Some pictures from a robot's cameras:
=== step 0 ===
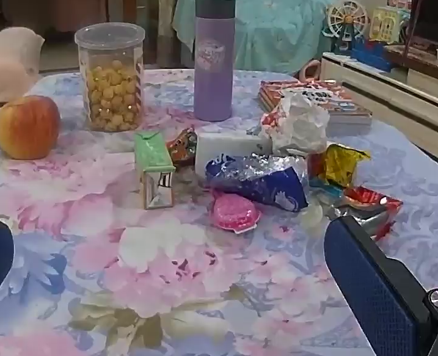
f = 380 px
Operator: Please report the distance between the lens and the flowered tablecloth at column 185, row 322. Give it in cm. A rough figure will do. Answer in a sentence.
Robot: From the viewpoint of this photo, the flowered tablecloth at column 185, row 322 is 26 centimeters away.
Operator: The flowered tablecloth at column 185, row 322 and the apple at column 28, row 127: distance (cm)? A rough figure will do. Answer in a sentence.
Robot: In the real scene, the flowered tablecloth at column 185, row 322 and the apple at column 28, row 127 are separated by 31 centimeters, point to point.
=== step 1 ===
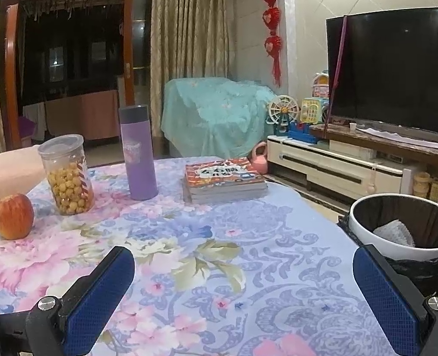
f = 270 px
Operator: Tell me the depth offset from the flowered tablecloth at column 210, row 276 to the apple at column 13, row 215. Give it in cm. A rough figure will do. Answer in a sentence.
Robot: The range offset of the apple at column 13, row 215 beyond the flowered tablecloth at column 210, row 276 is 6 centimeters.
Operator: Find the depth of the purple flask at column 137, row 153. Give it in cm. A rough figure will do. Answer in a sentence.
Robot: In this image, the depth of the purple flask at column 137, row 153 is roughly 52 centimeters.
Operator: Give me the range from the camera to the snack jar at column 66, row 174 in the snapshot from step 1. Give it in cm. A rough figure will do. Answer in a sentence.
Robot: The snack jar at column 66, row 174 in the snapshot from step 1 is at a depth of 47 centimeters.
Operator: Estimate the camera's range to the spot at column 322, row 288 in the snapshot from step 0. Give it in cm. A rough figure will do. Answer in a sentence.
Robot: The camera's distance to the spot at column 322, row 288 in the snapshot from step 0 comes out to 30 centimeters.
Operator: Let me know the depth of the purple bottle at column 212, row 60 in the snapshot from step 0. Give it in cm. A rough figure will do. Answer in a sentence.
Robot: Relative to the camera, the purple bottle at column 212, row 60 in the snapshot from step 0 sits at a depth of 55 centimeters.
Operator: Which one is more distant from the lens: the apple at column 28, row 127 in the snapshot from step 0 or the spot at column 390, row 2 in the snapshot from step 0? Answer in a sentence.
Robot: Comparing how far the apple at column 28, row 127 in the snapshot from step 0 and the spot at column 390, row 2 in the snapshot from step 0 are from the camera, the farther is the spot at column 390, row 2 in the snapshot from step 0.
